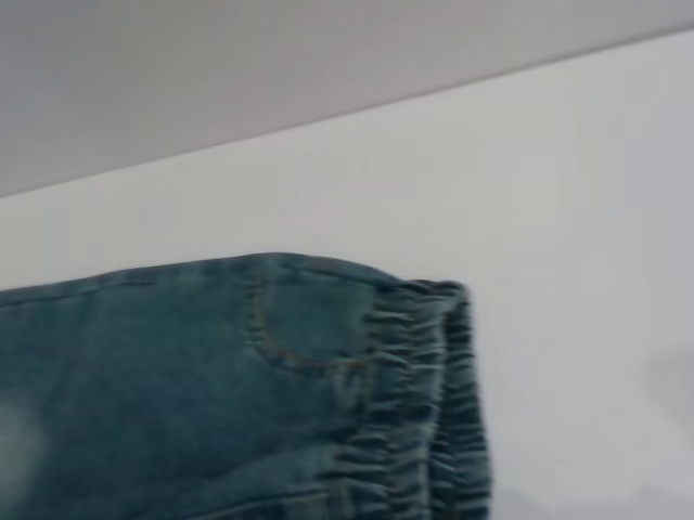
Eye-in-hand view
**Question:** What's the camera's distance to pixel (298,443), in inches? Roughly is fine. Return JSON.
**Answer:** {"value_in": 13}

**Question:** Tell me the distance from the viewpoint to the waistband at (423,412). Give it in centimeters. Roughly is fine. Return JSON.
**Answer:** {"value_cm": 32}

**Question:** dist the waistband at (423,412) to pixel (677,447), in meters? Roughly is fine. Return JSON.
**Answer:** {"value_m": 0.12}

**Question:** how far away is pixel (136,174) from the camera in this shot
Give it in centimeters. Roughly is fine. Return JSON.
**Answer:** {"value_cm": 52}

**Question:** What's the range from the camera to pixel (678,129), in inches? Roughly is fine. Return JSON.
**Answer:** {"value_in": 16}

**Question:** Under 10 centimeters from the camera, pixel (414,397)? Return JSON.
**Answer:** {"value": false}

